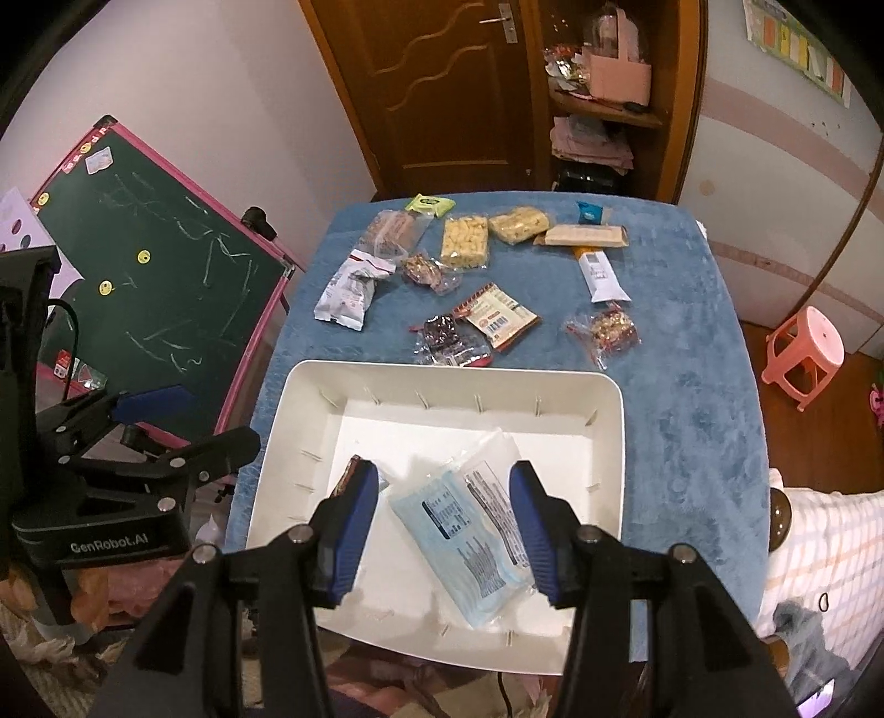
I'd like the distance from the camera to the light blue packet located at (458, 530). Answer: The camera is 28.4 cm from the light blue packet located at (458, 530).
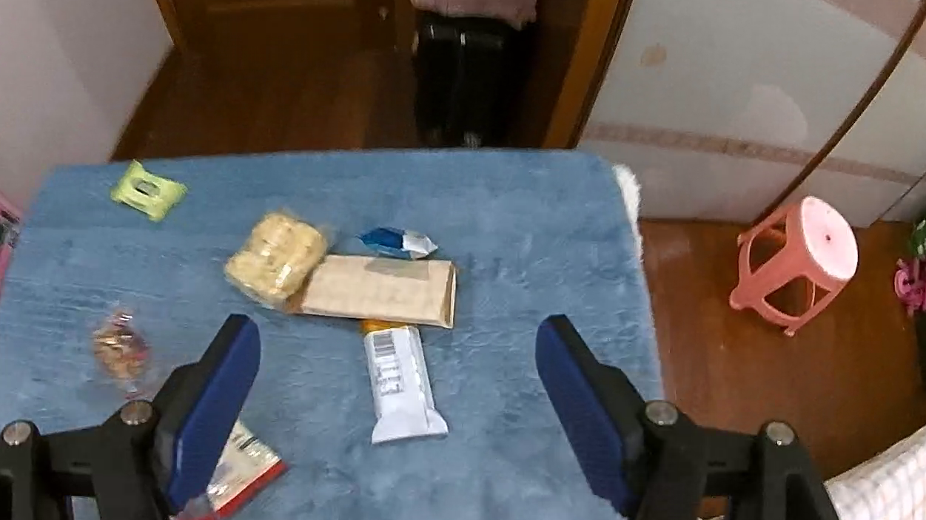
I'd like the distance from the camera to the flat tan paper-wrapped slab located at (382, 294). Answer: The camera is 33.4 cm from the flat tan paper-wrapped slab located at (382, 294).
